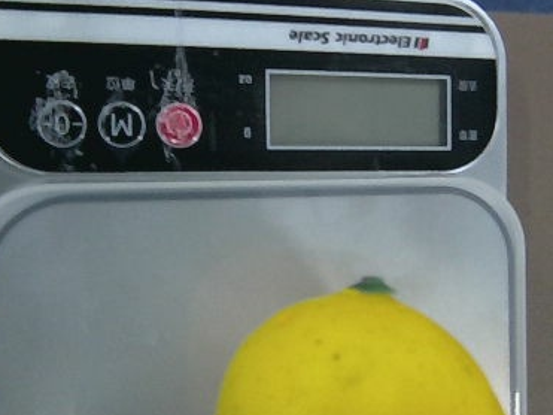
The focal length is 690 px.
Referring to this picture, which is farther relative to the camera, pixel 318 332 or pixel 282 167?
pixel 282 167

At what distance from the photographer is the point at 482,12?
22.3 cm

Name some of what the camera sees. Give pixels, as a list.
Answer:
- platform (96, 347)

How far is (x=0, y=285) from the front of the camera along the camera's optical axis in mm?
187

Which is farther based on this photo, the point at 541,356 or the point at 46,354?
the point at 541,356

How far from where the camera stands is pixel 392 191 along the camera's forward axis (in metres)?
0.206

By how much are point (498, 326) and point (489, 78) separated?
8.0cm

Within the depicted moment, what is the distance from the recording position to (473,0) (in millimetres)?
234

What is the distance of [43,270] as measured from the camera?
189 millimetres

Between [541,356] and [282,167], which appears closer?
[282,167]

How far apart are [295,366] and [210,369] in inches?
2.31

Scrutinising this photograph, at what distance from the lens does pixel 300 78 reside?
0.211 meters

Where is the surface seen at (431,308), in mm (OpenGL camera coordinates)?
(48, -31, -211)

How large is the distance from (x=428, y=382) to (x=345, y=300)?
29 millimetres

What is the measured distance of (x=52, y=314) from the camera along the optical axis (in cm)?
19.0

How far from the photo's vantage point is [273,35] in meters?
0.209

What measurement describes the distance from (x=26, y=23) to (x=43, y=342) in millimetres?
88

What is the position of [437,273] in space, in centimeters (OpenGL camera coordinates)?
(4.9, -2.0, -21.0)
